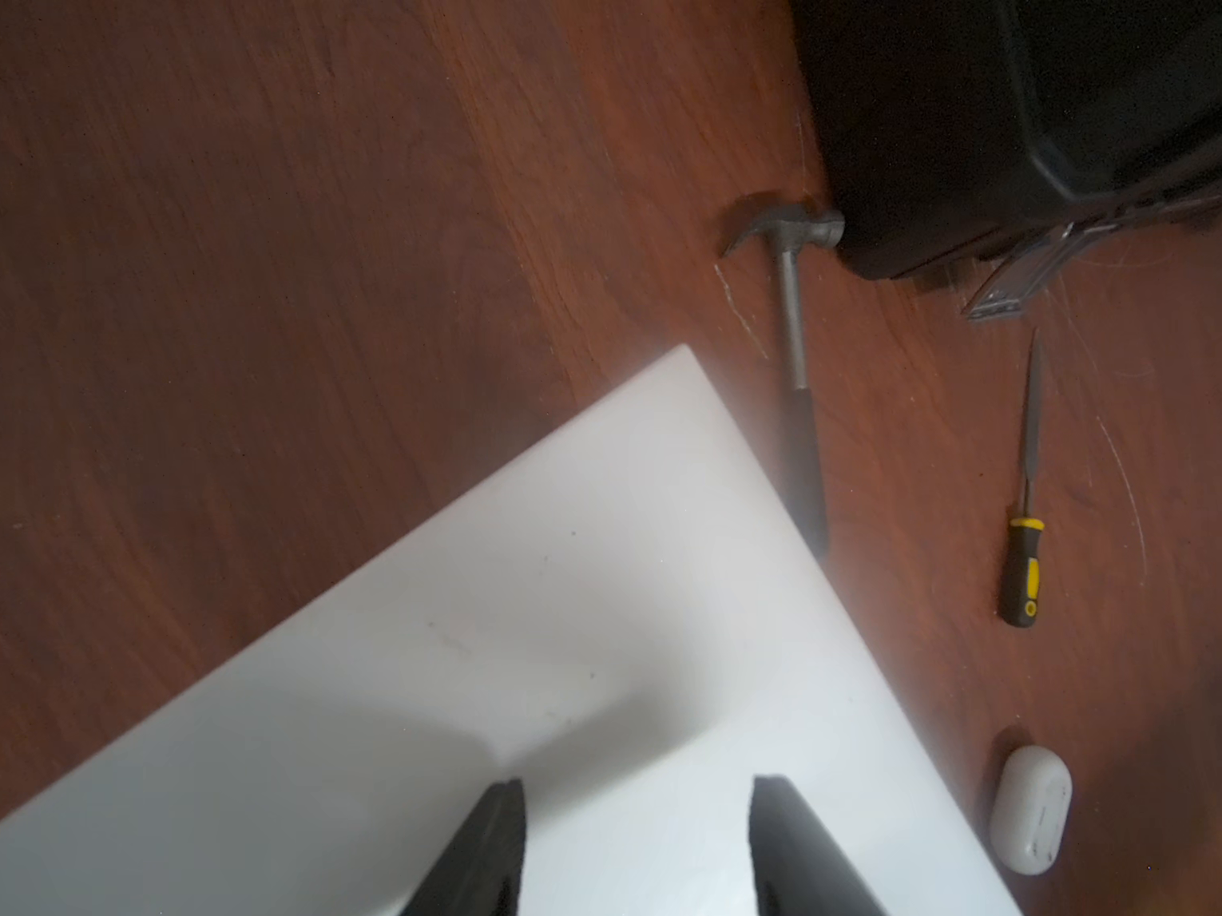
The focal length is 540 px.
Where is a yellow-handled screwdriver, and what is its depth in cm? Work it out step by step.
Location: (1018, 580)
Opposite edges: (1017, 626), (1039, 342)
Apparent size = sqrt((1039 - 1017)^2 + (626 - 342)^2) = 285 px
Physical size ≈ 16.4 cm
Distance from the camera = focal length * physical size / apparent size = 540 * 16.4 / 285 = 31.1 cm
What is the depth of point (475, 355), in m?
0.232
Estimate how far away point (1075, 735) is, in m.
0.343
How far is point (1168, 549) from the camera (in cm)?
36.9
